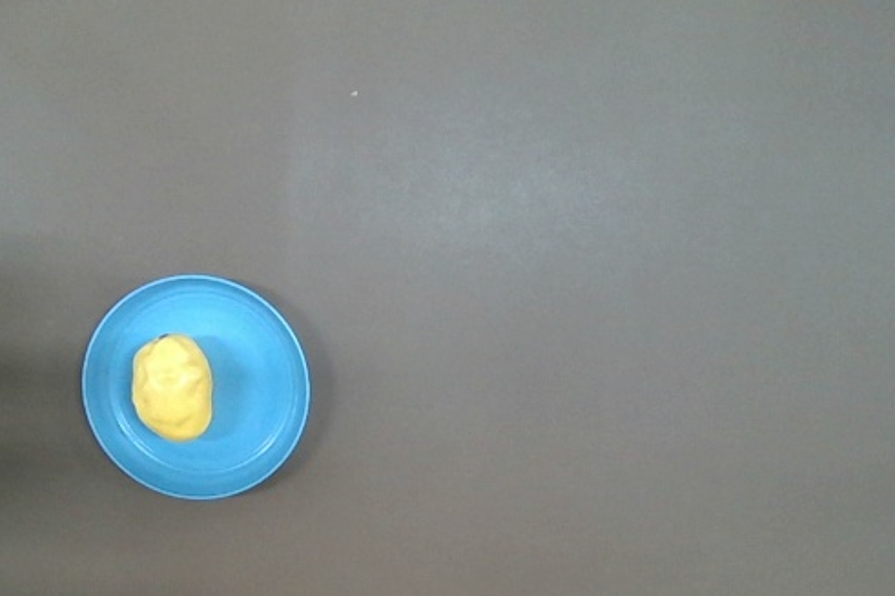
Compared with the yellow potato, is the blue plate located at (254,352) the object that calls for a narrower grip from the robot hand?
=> no
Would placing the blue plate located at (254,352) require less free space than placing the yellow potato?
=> no
